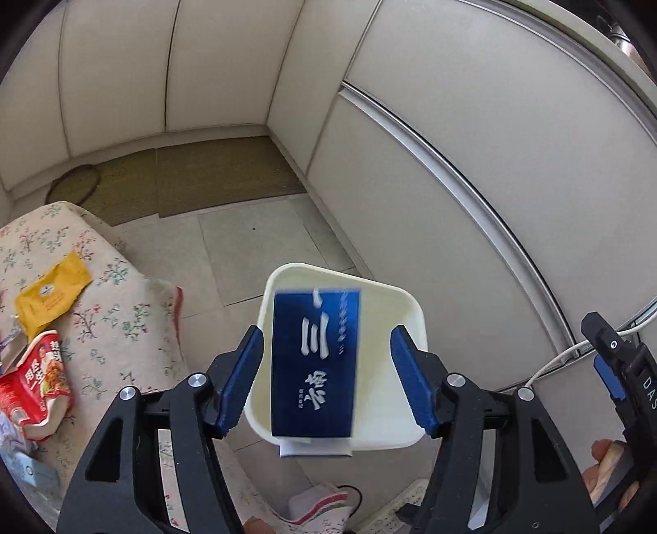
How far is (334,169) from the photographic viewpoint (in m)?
0.612

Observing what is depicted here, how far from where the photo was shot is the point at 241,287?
22.46 inches

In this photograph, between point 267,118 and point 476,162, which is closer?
point 476,162

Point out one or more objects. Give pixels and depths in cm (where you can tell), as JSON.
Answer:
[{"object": "white bin", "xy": [405, 411]}, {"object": "yellow packet", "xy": [51, 298]}, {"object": "torn red wrapper", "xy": [37, 388]}, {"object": "flowery cloth", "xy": [119, 329], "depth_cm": 20.3}]

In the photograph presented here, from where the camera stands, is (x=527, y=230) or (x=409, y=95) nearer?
(x=527, y=230)

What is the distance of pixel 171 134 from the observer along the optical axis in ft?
2.332

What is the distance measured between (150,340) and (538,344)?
530 millimetres

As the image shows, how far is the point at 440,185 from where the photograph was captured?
15.13 inches

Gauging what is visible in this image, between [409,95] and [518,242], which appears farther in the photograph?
[409,95]

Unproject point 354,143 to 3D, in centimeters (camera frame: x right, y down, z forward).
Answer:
(6.0, -28.5, 52.8)

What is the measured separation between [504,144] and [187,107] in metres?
0.913

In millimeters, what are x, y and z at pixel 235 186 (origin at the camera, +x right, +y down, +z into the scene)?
(-298, -263, 744)

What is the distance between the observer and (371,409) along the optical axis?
0.382 meters

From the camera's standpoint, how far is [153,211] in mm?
592

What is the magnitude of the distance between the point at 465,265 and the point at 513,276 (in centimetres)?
9.0

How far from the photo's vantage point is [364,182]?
53.8cm

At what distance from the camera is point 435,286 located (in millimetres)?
447

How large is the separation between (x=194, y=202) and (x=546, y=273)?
2.739 ft
